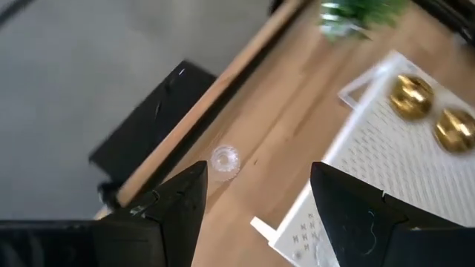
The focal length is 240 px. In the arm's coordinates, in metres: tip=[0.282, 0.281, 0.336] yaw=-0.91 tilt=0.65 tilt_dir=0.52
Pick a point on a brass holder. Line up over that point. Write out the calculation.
Brass holder: at (411, 96)
Spot straight below the gripper: (226, 200)
Gap right in the picture ≈ 0.235 m
Gap up in the picture ≈ 0.128 m
Picture right, in the arm's axes = (cos(yaw), sin(yaw)) = (cos(-0.91), sin(-0.91)) = (0.614, -0.790)
Picture up, in the arm's axes = (-sin(yaw), cos(yaw)) = (0.790, 0.614)
Move = gap right · picture right + gap up · picture up = 0.235 · (0.614, -0.790) + 0.128 · (0.790, 0.614) = (0.245, -0.107) m
Target = tip + move = (0.282, 0.281) + (0.245, -0.107) = (0.527, 0.174) m
Length of the move = √(0.245² + (-0.107)²) = 0.267 m
Lined up before moving (within 0.02 m)? 0.267 ≥ 0.02, so no
